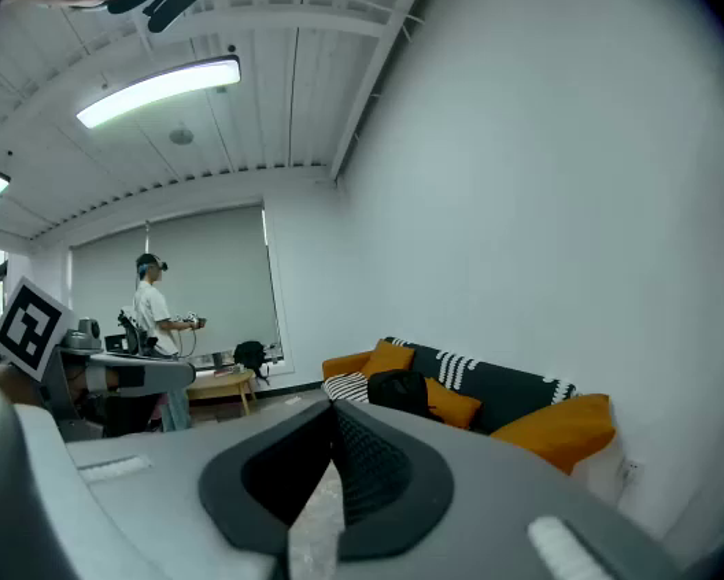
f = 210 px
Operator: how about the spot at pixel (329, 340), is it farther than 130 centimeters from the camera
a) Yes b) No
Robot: a) Yes
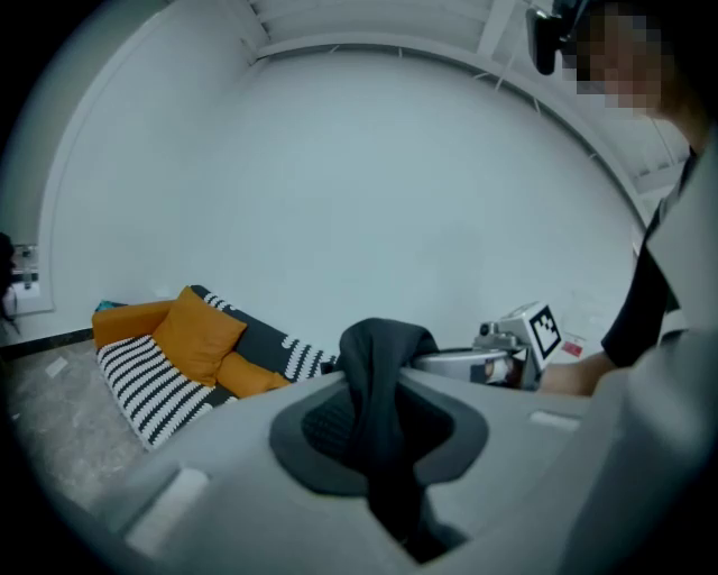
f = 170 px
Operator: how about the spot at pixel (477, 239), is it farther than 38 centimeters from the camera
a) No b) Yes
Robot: b) Yes
